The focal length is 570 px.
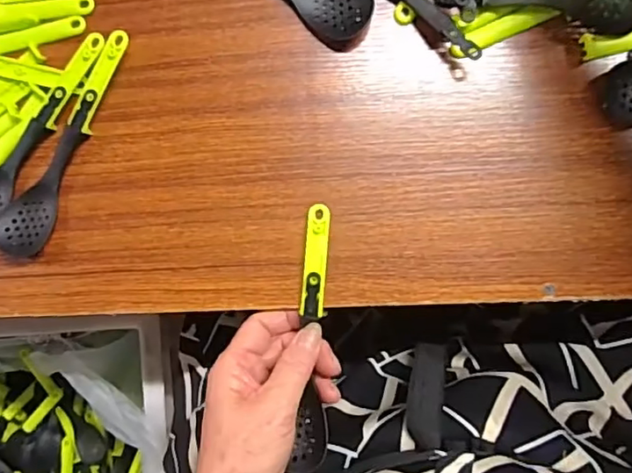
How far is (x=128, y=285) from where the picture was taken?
0.397 meters

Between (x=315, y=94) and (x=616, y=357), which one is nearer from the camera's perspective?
(x=315, y=94)

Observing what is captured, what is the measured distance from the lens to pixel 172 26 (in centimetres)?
40.0

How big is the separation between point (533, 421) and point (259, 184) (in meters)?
0.263

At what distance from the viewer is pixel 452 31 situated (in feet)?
1.256

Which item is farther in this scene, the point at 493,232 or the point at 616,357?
the point at 616,357

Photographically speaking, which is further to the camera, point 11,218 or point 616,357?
point 616,357

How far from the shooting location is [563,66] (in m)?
0.397

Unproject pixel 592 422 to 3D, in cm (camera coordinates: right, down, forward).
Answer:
(21.3, 14.4, 47.1)

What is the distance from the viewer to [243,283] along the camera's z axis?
1.296 feet

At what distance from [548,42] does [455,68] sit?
6.0cm

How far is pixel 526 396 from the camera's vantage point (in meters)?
0.447

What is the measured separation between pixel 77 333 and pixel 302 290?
0.389 meters

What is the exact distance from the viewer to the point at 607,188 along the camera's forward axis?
39.4 centimetres

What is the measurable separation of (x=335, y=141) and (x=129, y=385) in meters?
0.450

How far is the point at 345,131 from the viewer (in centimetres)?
39.7

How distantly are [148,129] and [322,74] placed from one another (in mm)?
131

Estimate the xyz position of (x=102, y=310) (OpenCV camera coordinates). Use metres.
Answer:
(-0.155, 0.053, 0.396)

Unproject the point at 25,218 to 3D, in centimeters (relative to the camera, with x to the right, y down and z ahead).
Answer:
(-21.3, -1.3, 39.3)

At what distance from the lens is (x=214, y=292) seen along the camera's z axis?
395 millimetres

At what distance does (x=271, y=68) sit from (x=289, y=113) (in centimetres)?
3.6
